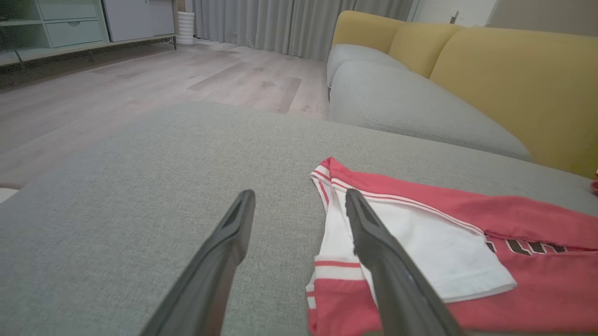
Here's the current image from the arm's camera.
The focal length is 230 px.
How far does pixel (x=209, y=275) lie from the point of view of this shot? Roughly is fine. 6 cm.
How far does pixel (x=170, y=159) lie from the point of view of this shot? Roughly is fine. 28 cm.
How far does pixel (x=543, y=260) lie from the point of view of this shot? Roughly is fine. 21 cm.
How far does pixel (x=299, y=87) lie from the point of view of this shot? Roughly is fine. 202 cm.
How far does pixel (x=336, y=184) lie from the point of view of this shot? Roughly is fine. 25 cm.
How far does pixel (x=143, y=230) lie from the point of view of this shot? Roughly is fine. 20 cm.
